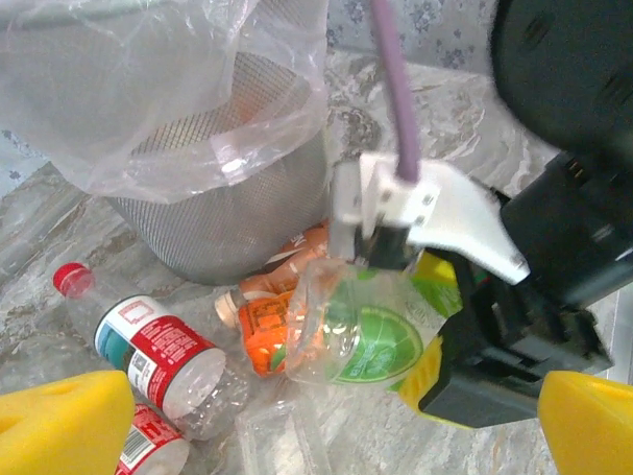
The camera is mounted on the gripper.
range offset point (x=441, y=45) behind point (x=583, y=127) (millimetres)	563
the green-labelled bottle seen at (x=357, y=339) camera depth (millimetres)	196
real distance the green-labelled bottle seen at (x=357, y=339) to point (x=441, y=45) (millimetres)	613
